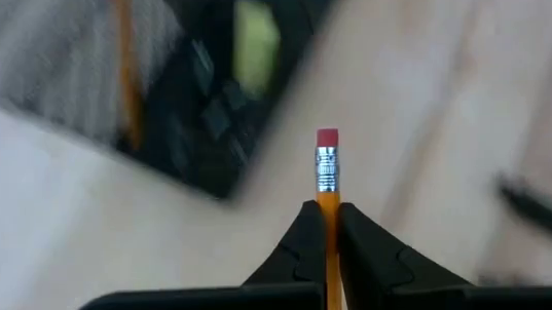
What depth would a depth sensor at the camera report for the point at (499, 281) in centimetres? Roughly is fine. 14
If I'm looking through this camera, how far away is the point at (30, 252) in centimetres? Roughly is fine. 23
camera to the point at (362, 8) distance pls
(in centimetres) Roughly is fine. 21
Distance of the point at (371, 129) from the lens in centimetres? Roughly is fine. 18
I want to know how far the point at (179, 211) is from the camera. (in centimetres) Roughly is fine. 20
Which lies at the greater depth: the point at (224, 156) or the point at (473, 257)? point at (224, 156)
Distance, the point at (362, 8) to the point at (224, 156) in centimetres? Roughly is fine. 13
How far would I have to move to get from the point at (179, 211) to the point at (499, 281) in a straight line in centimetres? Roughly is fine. 17
